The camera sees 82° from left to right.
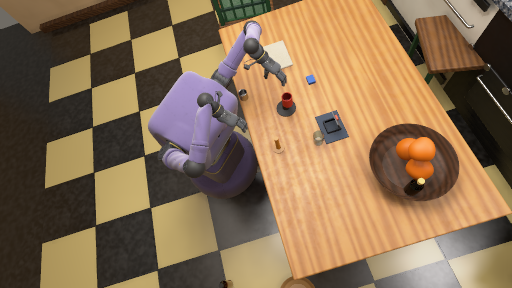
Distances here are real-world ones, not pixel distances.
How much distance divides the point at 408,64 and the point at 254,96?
0.93 metres

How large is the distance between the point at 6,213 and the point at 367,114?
321.2cm

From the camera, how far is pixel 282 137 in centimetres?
169.2

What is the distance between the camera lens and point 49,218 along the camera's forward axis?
2.62 m

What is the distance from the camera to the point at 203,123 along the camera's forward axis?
122.6 centimetres

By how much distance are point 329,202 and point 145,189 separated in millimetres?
1713

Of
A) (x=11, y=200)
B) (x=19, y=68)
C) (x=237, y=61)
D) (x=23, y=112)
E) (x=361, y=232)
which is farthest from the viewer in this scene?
(x=19, y=68)

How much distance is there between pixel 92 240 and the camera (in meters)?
2.46

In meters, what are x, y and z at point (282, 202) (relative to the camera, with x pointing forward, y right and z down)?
(1.543, 0.138, 0.306)

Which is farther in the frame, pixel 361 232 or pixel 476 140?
pixel 476 140

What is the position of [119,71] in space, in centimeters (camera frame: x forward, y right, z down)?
(318.9, -147.4, -78.3)

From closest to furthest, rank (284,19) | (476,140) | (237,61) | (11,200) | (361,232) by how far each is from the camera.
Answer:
1. (361,232)
2. (237,61)
3. (284,19)
4. (476,140)
5. (11,200)

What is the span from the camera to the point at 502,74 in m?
1.85

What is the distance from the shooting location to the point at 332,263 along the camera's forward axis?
1388 millimetres

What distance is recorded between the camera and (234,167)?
2257 millimetres

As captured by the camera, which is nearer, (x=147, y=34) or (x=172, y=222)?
(x=172, y=222)

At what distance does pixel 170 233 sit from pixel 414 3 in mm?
2768

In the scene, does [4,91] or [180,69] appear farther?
[4,91]

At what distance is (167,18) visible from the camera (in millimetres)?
3396

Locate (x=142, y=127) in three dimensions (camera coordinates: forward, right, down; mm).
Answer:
(2841, -1091, -159)

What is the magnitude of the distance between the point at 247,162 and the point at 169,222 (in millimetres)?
819

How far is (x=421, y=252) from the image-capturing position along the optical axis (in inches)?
79.61

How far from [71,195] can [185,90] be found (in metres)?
1.87
